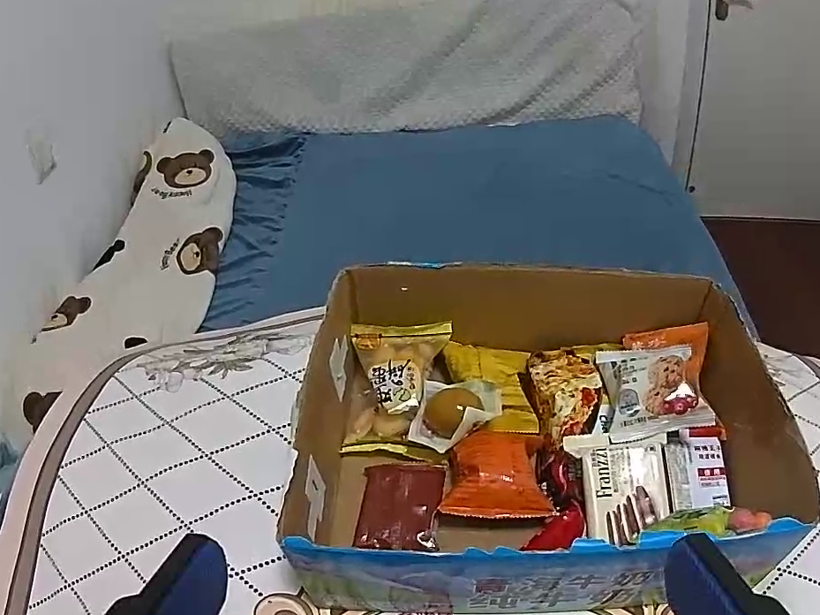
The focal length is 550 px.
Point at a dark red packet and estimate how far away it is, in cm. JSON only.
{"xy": [402, 496], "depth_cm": 39.8}
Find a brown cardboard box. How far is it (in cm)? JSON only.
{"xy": [520, 308], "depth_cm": 46.0}
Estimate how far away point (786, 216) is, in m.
1.854
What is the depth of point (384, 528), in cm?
38.1
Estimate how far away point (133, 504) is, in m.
0.383
